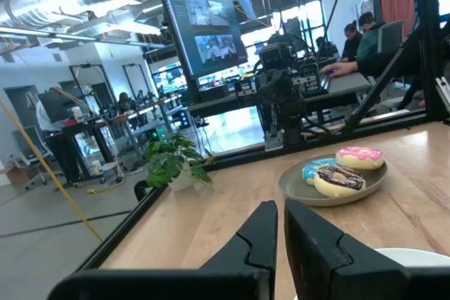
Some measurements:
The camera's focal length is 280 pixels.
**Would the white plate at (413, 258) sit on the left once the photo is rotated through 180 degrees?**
yes

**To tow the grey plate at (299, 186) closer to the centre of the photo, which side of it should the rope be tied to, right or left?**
left

